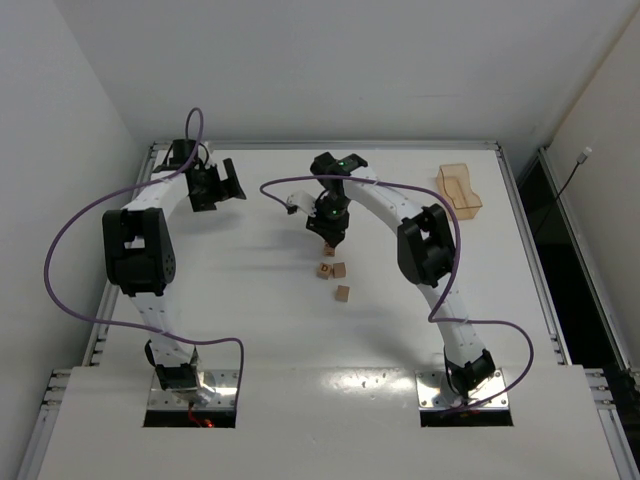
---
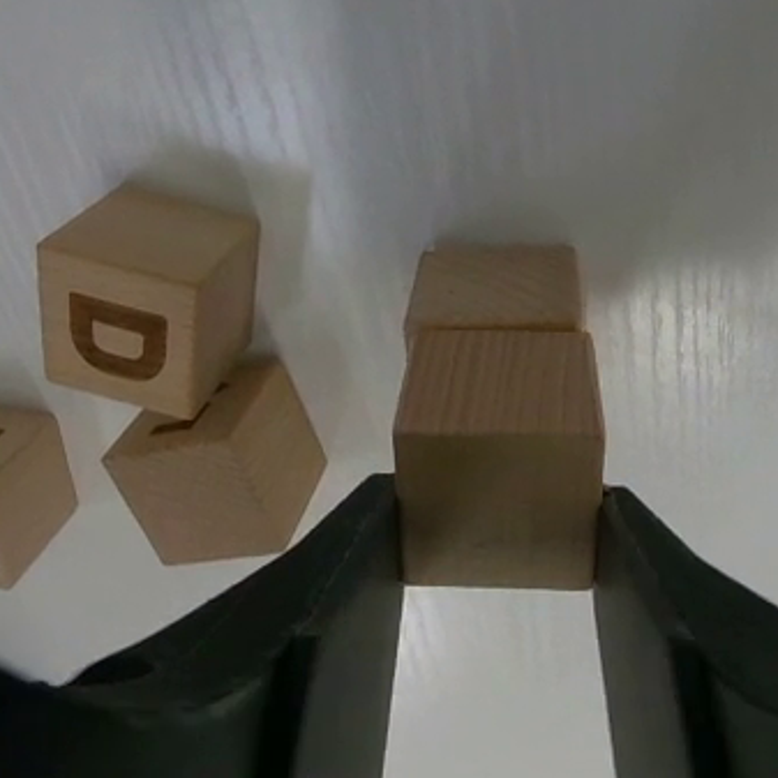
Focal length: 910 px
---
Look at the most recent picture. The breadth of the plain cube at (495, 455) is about 2.9 cm.
